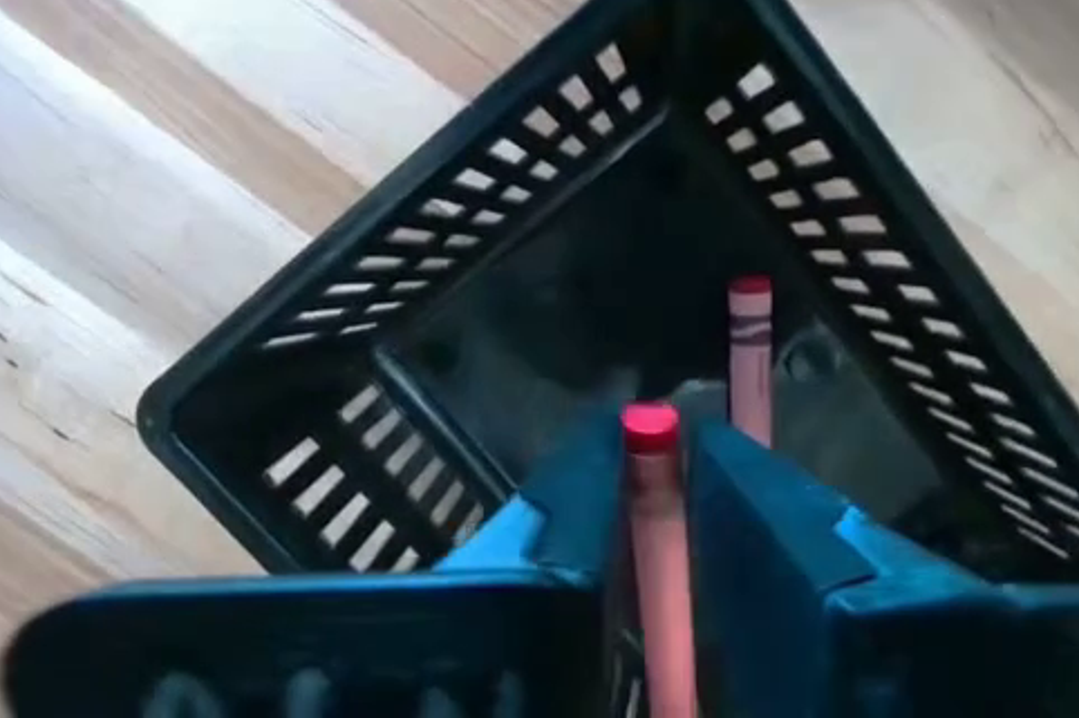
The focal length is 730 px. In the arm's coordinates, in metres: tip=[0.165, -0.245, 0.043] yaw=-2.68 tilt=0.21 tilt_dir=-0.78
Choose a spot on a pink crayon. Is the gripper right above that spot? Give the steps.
Pink crayon: pixel (757, 417)
Going straight down, the gripper lands at: (666, 362)
Offset right in the picture ≈ 0.020 m
Offset up in the picture ≈ -0.011 m
Picture right, in the arm's axes = (cos(yaw), sin(yaw)) = (cos(-2.68), sin(-2.68)) = (-0.895, -0.445)
Picture up, in the arm's axes = (-sin(yaw), cos(yaw)) = (0.445, -0.895)
Move = offset right · picture right + offset up · picture up = 0.020 · (-0.895, -0.445) + (-0.011) · (0.445, -0.895) = (-0.023, 0.001) m
New position = tip + move = (0.165, -0.245) + (-0.023, 0.001) = (0.142, -0.244) m
Length of the move = √((-0.023)² + 0.001²) = 0.023 m
Lined up (within 0.02 m)? 0.023 ≥ 0.02, so no
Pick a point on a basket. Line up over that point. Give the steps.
Basket: pixel (668, 162)
Going straight down, the gripper lands at: (666, 362)
Offset right in the picture ≈ 0.000 m
Offset up in the picture ≈ 0.043 m
Picture right, in the arm's axes = (cos(yaw), sin(yaw)) = (cos(-2.68), sin(-2.68)) = (-0.895, -0.445)
Picture up, in the arm's axes = (-sin(yaw), cos(yaw)) = (0.445, -0.895)
Move = offset right · picture right + offset up · picture up = 0.000 · (-0.895, -0.445) + 0.043 · (0.445, -0.895) = (0.019, -0.038) m
New position = tip + move = (0.165, -0.245) + (0.019, -0.038) = (0.184, -0.283) m
Length of the move = √(0.019² + (-0.038)²) = 0.042 m
Lined up to begin with (within 0.02 m)? 0.042 ≥ 0.02, so no
